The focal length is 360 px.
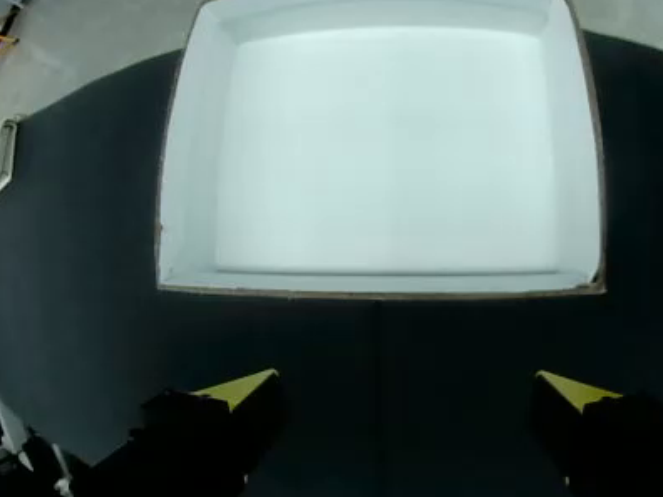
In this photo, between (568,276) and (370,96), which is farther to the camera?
(370,96)

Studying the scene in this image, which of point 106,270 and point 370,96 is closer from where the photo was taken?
point 370,96

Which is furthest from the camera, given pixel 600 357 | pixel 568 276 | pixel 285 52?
pixel 285 52

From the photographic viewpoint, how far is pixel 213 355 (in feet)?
1.294

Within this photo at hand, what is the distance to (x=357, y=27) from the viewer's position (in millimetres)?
354

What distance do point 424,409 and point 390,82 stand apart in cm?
35.2

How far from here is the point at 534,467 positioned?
0.309m

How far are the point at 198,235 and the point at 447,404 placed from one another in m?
0.317

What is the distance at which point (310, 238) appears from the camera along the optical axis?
0.365 m

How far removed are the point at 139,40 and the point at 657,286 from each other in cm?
79.1

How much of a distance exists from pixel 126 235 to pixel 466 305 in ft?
1.427

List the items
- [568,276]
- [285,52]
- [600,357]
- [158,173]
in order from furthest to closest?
[158,173] > [285,52] > [600,357] > [568,276]

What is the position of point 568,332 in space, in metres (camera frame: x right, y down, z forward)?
(0.245, 0.091, 0.304)

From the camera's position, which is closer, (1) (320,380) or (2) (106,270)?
(1) (320,380)

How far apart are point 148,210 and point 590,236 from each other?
1.600 ft

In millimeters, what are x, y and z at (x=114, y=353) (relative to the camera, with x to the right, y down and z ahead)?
(-331, 151, 439)

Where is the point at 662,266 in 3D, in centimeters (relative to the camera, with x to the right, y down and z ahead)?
(37.4, 2.3, 27.4)

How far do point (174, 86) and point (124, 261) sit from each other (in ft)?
0.829

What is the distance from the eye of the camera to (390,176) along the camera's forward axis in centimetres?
34.7

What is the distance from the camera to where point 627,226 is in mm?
287

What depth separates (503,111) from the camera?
1.047ft

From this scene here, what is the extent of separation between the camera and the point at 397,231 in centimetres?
34.5

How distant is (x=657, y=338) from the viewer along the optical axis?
274 millimetres
